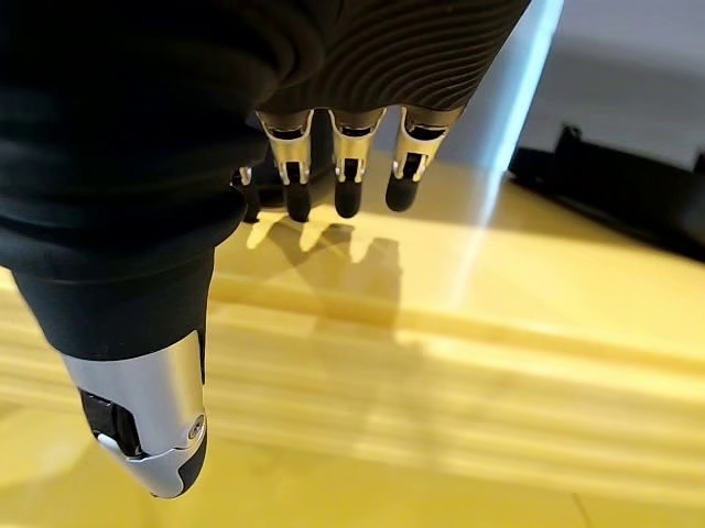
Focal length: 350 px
Operator: distance from the surface at (x=294, y=396) to the surface at (x=24, y=348)?
Robot: 0.098 metres.
Operator: Tell me how far it is between the surface at (x=174, y=406) and the surface at (x=669, y=440).
Robot: 0.159 metres.
Operator: ok so the surface at (x=669, y=440) and the surface at (x=137, y=476), which one is further away from the camera in this shot
Robot: The surface at (x=669, y=440).
